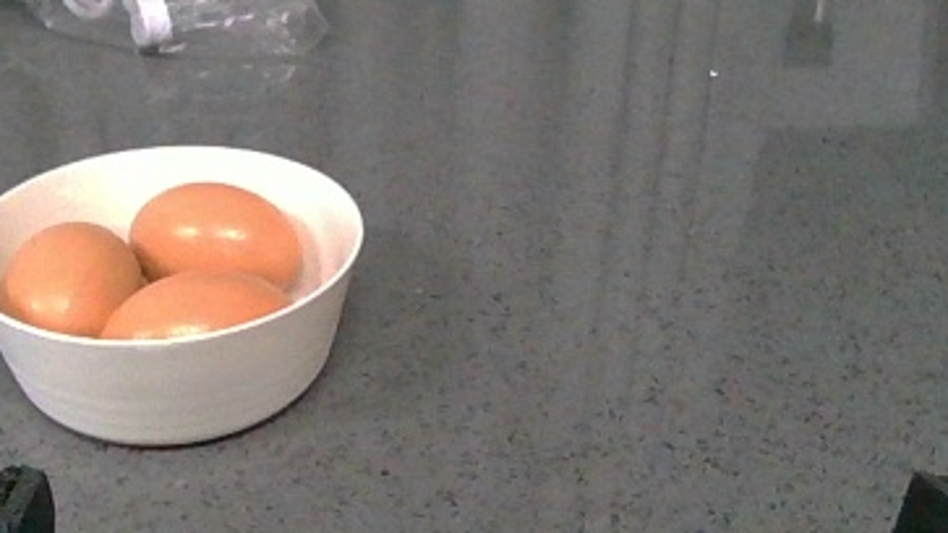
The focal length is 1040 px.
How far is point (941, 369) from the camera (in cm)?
33.1
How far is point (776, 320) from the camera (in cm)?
35.4
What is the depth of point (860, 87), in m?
0.550
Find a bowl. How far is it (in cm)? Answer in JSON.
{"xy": [152, 393], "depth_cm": 27.2}
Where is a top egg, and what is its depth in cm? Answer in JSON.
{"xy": [199, 228], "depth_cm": 32.7}
